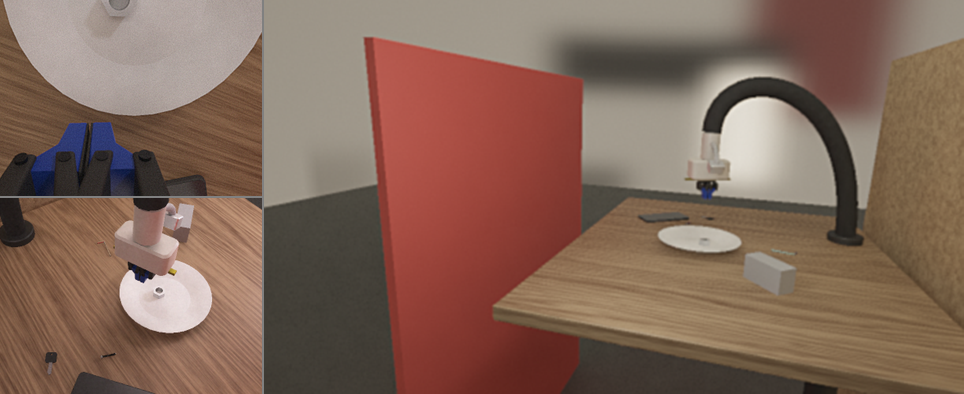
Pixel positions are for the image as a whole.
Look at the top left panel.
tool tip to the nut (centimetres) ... 12
